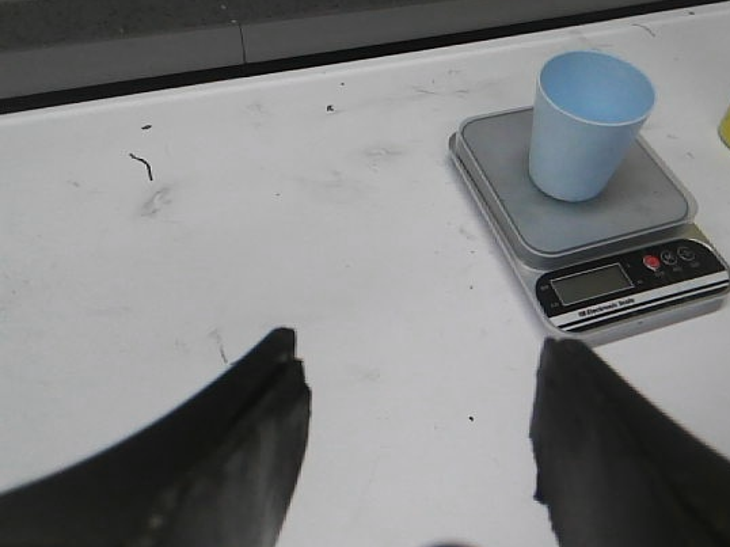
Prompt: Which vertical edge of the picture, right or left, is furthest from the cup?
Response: left

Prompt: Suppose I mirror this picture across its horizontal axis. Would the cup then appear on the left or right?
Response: right

